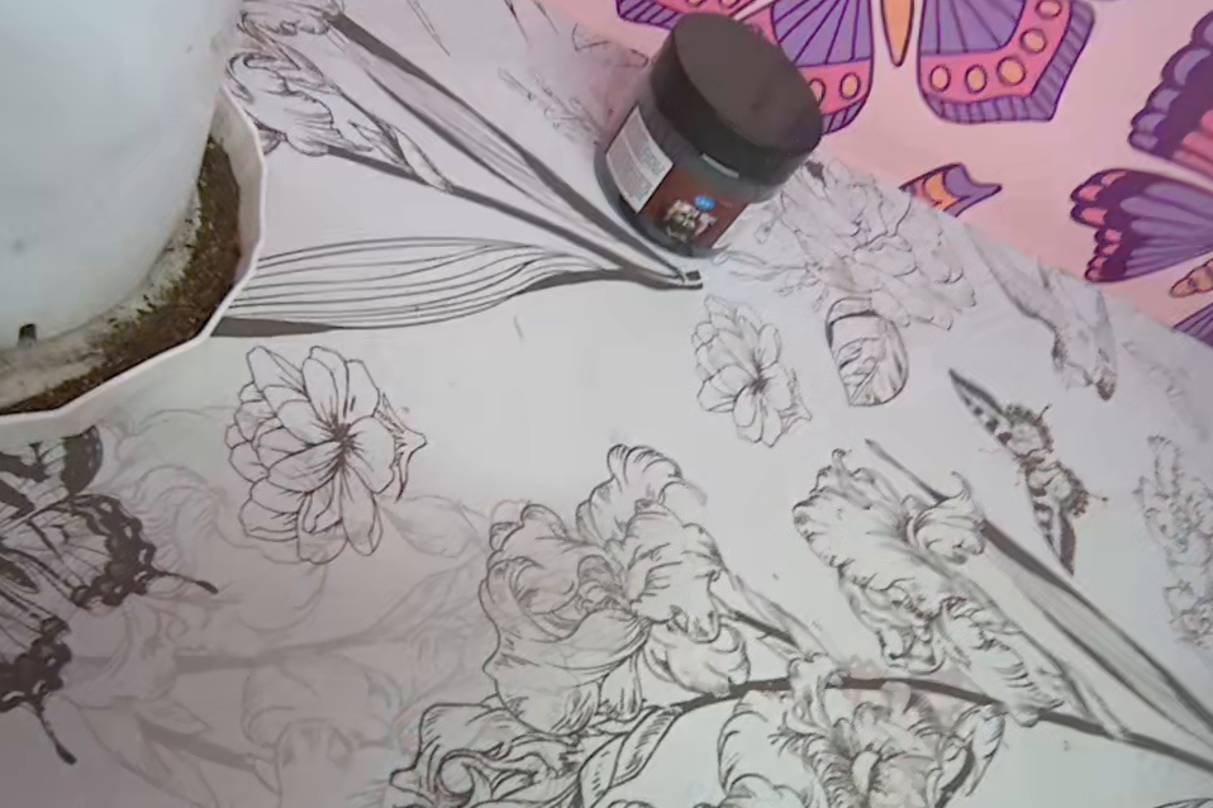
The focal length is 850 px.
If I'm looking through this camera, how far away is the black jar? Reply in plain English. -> In camera coordinates, the black jar has a depth of 309 mm.
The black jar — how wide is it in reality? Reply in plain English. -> In reality, the black jar is 62 mm wide.
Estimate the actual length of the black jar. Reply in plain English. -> Based on the photo, the length of the black jar is estimated at 87 mm.
